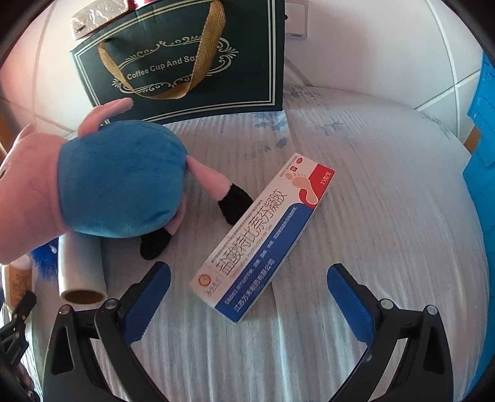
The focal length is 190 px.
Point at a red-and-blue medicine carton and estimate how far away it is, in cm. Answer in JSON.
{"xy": [263, 238], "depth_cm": 11.9}
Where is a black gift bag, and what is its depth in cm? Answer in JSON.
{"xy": [186, 62], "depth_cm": 16.4}
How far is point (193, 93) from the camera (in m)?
0.203
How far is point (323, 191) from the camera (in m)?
0.133
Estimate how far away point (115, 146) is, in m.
0.089
